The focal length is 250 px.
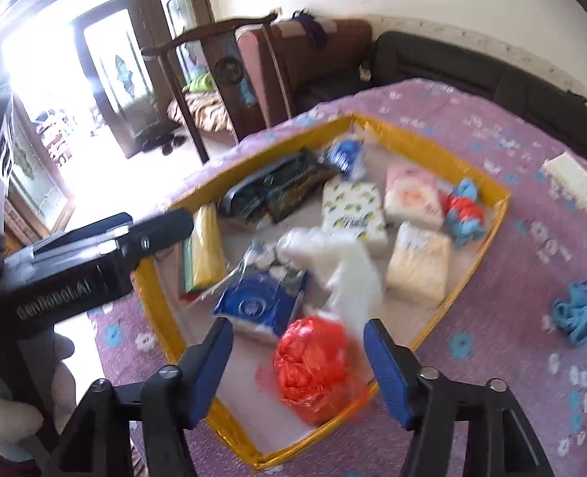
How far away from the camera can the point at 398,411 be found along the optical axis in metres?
0.062

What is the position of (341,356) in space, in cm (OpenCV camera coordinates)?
(2.6, 6.4, 12.5)

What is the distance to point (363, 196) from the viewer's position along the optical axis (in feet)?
0.714

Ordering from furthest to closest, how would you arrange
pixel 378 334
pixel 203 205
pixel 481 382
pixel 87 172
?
pixel 87 172
pixel 203 205
pixel 481 382
pixel 378 334

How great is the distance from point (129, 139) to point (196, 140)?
2.429 metres

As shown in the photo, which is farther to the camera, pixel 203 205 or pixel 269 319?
pixel 203 205

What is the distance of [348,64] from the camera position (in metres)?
1.283

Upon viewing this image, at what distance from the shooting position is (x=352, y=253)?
15.5cm

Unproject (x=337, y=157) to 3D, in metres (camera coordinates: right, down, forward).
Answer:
(0.046, -0.086, 0.256)

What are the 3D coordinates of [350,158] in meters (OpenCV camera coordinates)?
(0.058, -0.083, 0.247)

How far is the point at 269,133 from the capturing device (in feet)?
1.194

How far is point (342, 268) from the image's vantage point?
5.81 inches

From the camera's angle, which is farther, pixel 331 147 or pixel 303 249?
pixel 331 147

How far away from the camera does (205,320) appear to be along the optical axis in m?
0.183

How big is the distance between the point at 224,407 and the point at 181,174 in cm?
200.1

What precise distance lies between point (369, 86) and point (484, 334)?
1492 millimetres

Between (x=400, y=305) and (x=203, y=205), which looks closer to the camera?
(x=400, y=305)

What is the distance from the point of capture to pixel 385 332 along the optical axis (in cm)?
9.7

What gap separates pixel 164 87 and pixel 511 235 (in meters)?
3.220

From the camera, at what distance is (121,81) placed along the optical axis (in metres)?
1.882

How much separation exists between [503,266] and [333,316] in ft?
0.598

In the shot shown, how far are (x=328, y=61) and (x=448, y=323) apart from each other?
1.514 m

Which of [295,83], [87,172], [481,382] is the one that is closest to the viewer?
[481,382]
